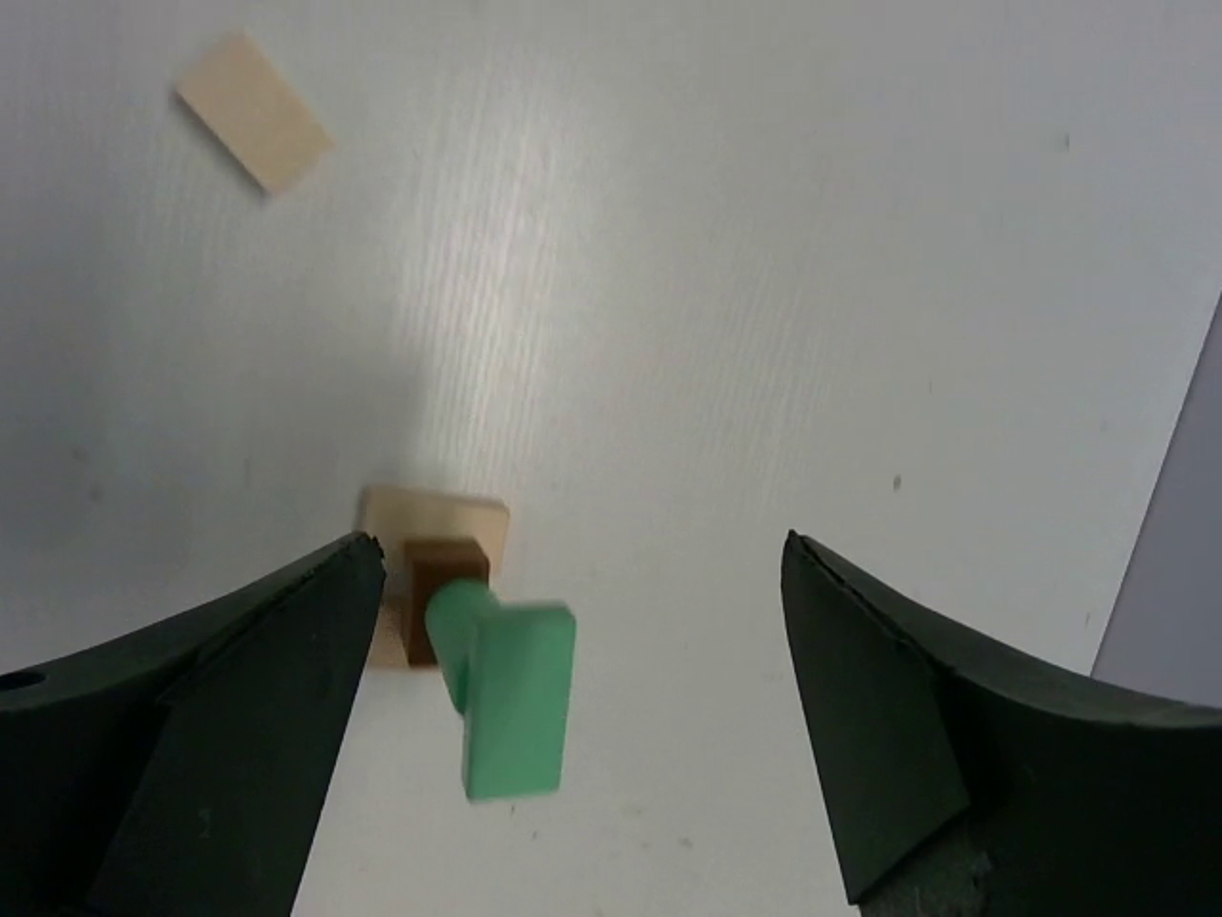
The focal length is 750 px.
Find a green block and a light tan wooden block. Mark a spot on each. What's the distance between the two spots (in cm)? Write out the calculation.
Green block: pixel (503, 654), depth ≈ 22.1 cm
Light tan wooden block: pixel (235, 90), depth ≈ 25.0 cm
Gap across the image ≈ 20.6 cm
Depth gap = 25.0 - 22.1 = 2.9 cm
Distance = sqrt(gap across the image^2 + depth gap^2) = sqrt(20.6^2 + 2.9^2) = 20.8 cm
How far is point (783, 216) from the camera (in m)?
0.355
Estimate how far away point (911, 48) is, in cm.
36.0
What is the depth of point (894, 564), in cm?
42.6
